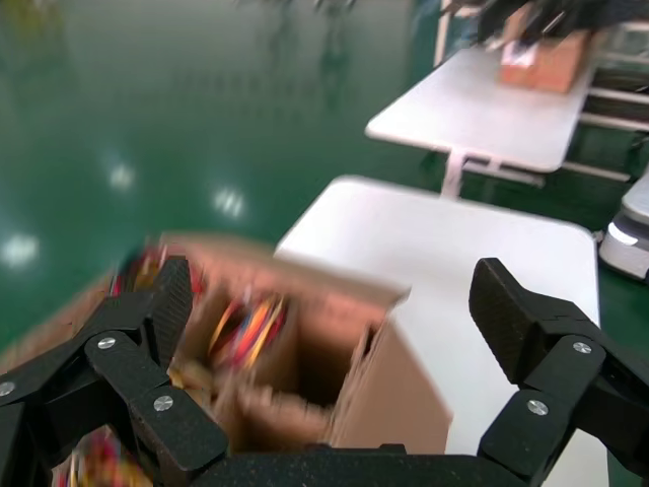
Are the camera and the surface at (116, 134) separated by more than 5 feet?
Yes.
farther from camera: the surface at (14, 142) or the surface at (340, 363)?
surface at (14, 142)
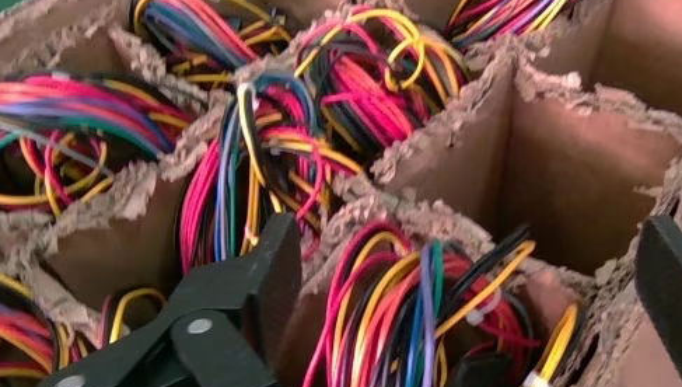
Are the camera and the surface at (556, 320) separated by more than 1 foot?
No.
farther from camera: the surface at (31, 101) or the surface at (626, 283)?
surface at (31, 101)
